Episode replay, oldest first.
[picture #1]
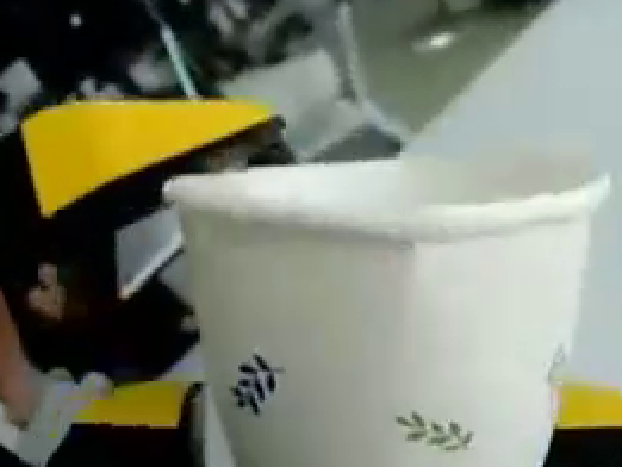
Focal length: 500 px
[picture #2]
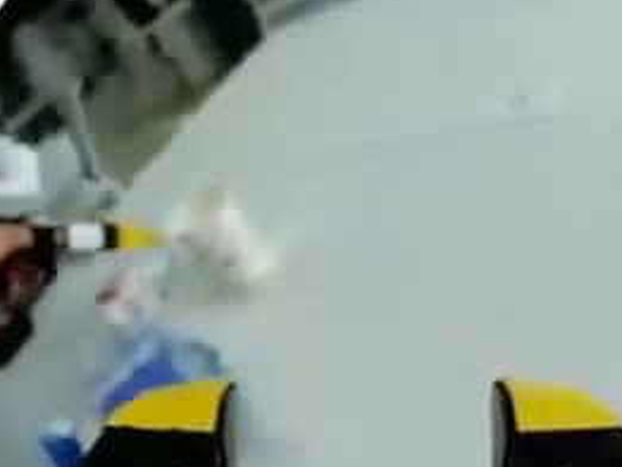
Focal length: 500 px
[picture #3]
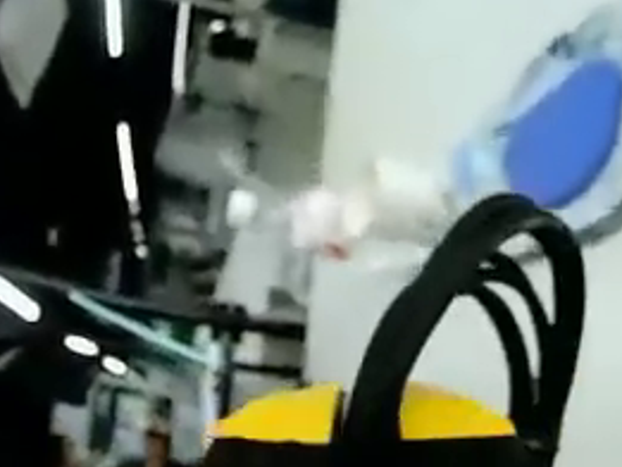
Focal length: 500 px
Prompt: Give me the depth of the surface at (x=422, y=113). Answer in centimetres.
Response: Approx. 50.5 cm.

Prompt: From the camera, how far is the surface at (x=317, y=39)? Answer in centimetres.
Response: Approx. 404.5 cm.

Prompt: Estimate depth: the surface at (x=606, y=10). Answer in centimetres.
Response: Approx. 22.8 cm.

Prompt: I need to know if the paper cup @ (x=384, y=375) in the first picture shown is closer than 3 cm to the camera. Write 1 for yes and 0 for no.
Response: 0

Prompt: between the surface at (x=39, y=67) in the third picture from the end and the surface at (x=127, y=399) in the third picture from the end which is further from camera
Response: The surface at (x=39, y=67) in the third picture from the end.

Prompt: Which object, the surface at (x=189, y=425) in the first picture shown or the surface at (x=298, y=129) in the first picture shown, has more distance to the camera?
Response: The surface at (x=298, y=129) in the first picture shown.

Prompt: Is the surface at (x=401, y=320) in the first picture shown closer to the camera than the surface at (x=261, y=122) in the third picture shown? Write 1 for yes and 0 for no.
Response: 1

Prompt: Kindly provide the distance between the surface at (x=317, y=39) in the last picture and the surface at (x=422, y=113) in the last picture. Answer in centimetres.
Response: Approx. 385.0 cm.

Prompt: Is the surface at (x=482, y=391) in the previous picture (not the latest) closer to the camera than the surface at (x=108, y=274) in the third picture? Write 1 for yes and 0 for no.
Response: 1

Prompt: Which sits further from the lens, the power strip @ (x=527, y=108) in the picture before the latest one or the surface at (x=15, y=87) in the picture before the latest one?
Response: The surface at (x=15, y=87) in the picture before the latest one.

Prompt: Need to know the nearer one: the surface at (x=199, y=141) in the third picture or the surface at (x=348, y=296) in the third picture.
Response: The surface at (x=348, y=296) in the third picture.

